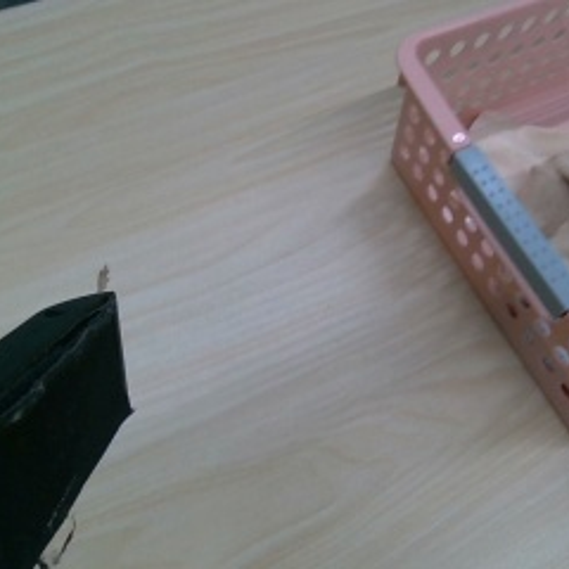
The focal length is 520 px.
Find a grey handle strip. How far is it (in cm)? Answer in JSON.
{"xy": [518, 235], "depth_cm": 20.2}
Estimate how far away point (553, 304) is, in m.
0.197
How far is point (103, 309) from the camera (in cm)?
8.2
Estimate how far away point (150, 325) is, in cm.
26.4
